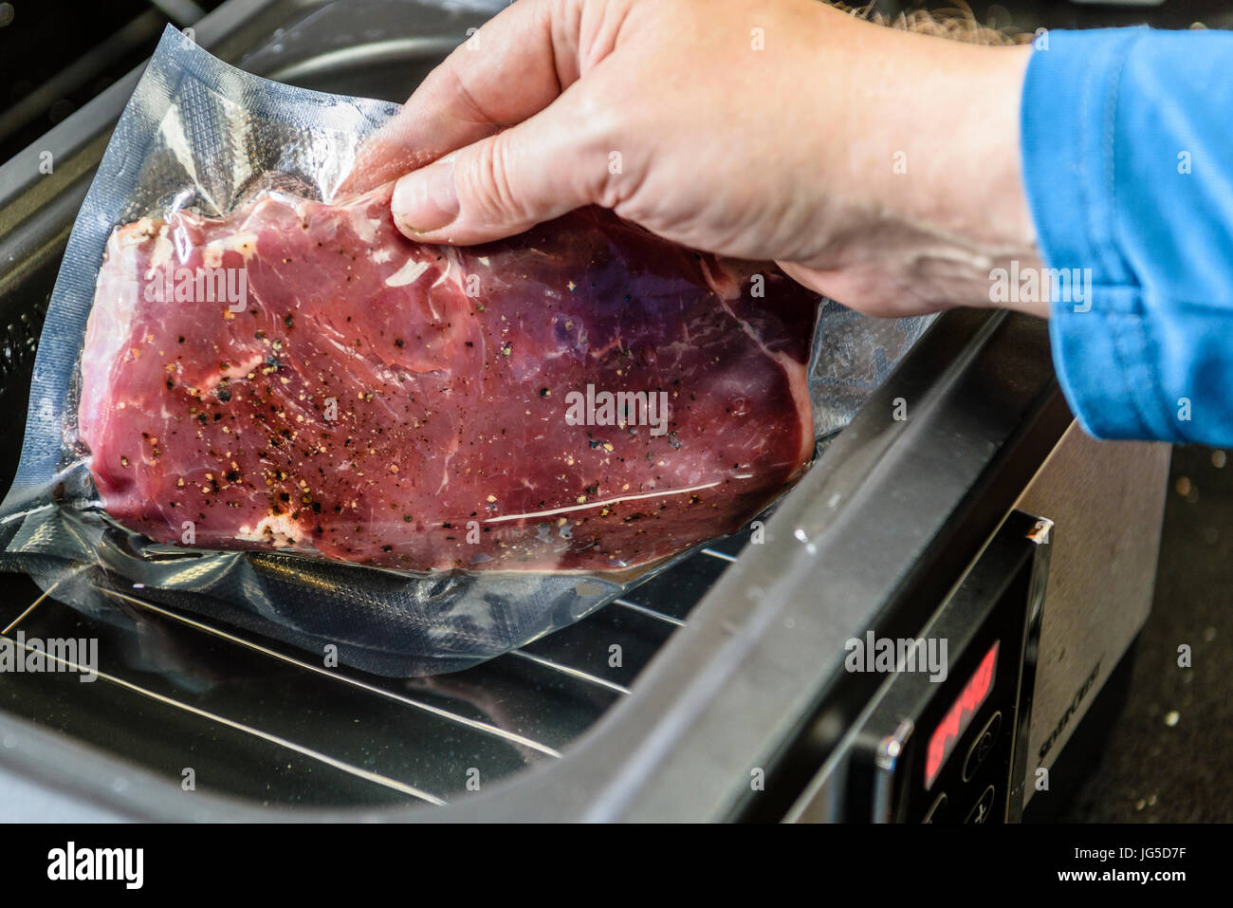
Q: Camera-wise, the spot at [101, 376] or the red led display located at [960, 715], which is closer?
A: The red led display located at [960, 715]
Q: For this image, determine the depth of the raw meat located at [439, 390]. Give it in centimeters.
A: 46.4 centimetres
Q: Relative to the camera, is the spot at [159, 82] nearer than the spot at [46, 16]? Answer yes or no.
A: Yes
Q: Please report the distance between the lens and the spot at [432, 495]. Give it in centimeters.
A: 47.4 centimetres
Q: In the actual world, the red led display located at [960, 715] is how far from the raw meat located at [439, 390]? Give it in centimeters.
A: 16.2 centimetres
